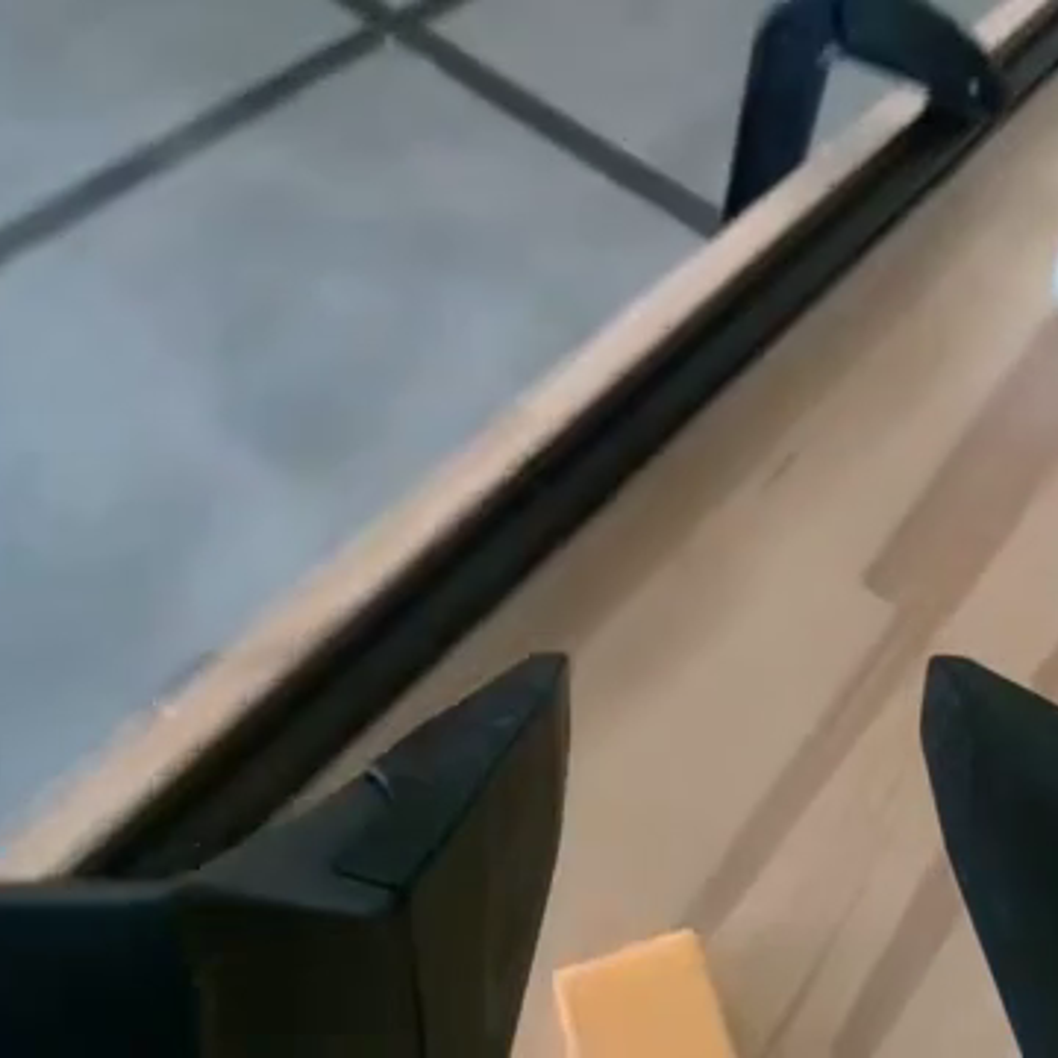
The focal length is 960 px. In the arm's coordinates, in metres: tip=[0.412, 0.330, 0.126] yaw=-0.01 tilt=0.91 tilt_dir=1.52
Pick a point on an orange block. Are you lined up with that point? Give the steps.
Orange block: at (642, 1012)
Going straight down, the gripper lands at: (694, 925)
Gap right in the picture ~ -0.013 m
Gap up in the picture ~ -0.021 m
Picture right, in the arm's axes = (cos(yaw), sin(yaw)) = (cos(-0.01), sin(-0.01)) = (1.000, -0.010)
Picture up, in the arm's axes = (-sin(yaw), cos(yaw)) = (0.010, 1.000)
Move = gap right * picture right + gap up * picture up = -0.013 * (1.000, -0.010) + (-0.021) * (0.010, 1.000) = (-0.013, -0.021) m
Target = tip + move = (0.412, 0.330) + (-0.013, -0.021) = (0.399, 0.309) m
Distance to move = sqrt((-0.013)**2 + (-0.021)**2) = 0.025 m
Lined up (within 0.02 m)? 0.025 >= 0.02, so no
